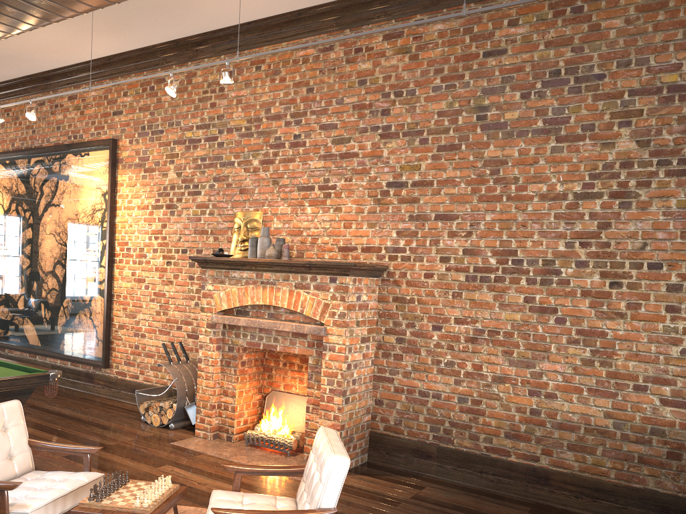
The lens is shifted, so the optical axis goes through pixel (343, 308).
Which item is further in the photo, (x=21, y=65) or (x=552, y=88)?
(x=21, y=65)

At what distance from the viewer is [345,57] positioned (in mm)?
5848

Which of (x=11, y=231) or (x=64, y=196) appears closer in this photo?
(x=64, y=196)

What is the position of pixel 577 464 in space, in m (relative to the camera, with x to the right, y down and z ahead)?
(1.87, 1.25, 4.74)

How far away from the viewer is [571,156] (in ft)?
15.5

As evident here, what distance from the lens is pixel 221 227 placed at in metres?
6.76

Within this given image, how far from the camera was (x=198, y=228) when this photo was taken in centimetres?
696

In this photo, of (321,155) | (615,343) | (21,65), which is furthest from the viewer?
(21,65)

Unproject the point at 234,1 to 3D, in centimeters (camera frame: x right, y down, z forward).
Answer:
(-105, -299, 579)

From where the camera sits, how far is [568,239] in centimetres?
475

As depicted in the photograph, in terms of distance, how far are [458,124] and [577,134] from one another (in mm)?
1017

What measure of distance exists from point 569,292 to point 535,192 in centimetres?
87

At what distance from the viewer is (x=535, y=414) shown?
4.90 meters

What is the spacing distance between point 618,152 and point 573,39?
1.00 metres

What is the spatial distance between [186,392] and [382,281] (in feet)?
9.66

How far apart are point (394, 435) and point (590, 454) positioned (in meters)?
1.73

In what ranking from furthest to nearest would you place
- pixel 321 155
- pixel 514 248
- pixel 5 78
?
pixel 5 78
pixel 321 155
pixel 514 248

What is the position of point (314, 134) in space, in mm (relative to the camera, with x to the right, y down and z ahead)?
(-290, -1763, 6054)

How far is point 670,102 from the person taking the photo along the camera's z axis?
171 inches

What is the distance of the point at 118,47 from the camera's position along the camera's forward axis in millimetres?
7181

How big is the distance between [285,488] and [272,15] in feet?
15.2

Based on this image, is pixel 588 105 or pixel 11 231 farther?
pixel 11 231

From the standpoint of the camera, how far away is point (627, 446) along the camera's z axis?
454 centimetres
